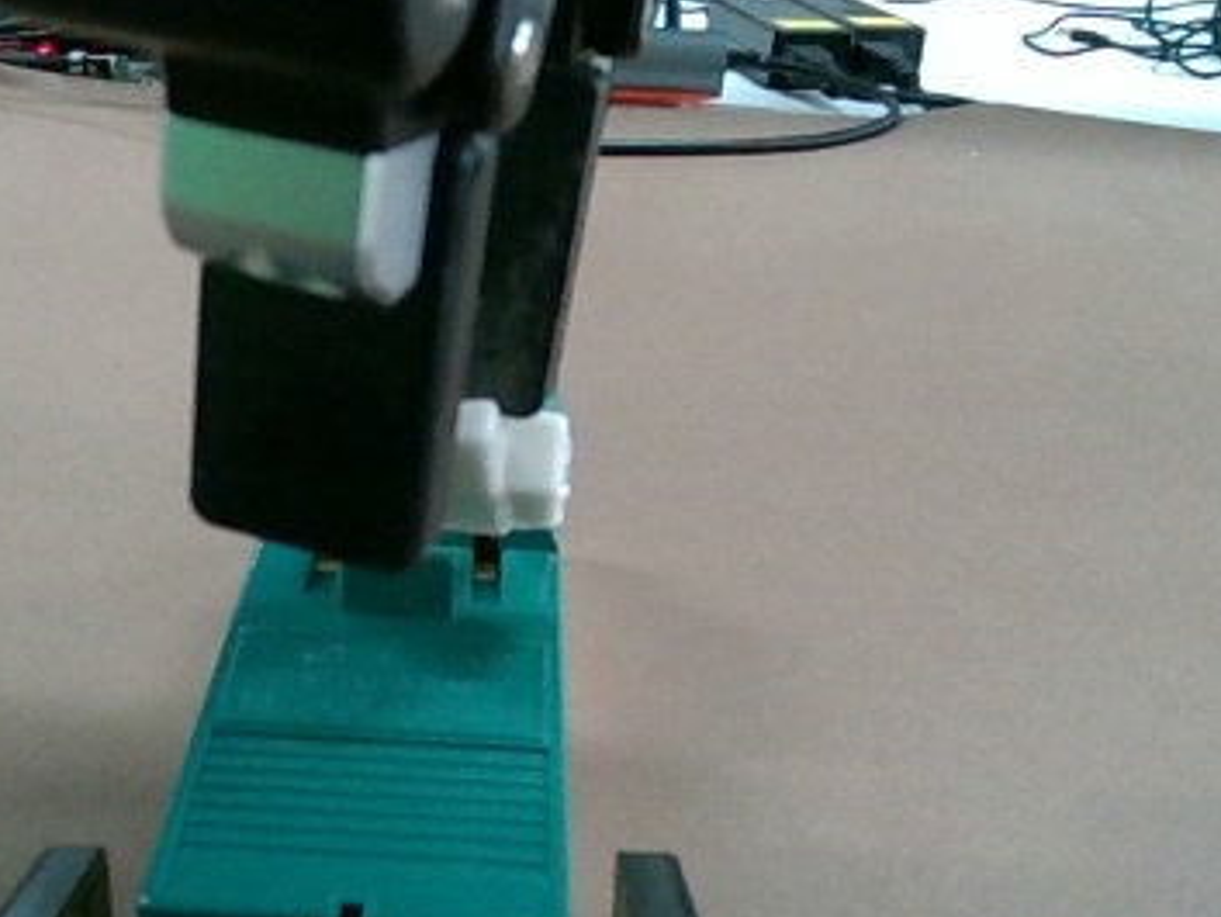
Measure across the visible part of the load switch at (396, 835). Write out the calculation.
True span ~ 4.3 cm
Edge pixels: (158, 841), (569, 831)
Span in pixels = sqrt((569 - 158)**2 + (841 - 831)**2) = 411 px
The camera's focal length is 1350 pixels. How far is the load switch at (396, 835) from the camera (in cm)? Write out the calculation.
Depth = focal length * true span / span in pixels = 1350 * 4.3 / 411 = 14.1 cm
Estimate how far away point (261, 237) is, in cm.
10.6
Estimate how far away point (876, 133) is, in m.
0.57
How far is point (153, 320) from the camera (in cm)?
35.2
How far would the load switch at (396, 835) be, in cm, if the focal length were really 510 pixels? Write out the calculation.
Depth = focal length * true span / span in pixels = 510 * 4.3 / 411 = 5.3 cm
